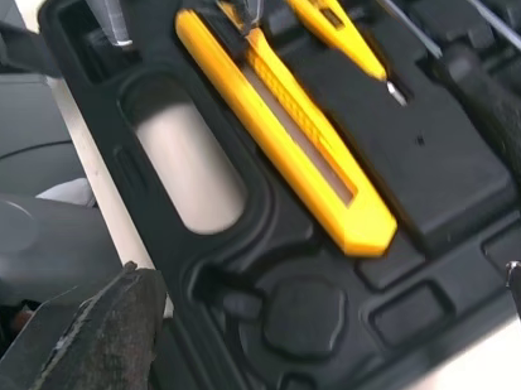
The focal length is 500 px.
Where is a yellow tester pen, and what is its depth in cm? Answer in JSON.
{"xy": [358, 222], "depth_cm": 16.8}
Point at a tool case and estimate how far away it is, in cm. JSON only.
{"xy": [302, 333], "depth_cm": 15.7}
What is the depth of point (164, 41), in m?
0.218
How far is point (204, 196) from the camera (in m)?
0.198
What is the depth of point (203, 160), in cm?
20.5
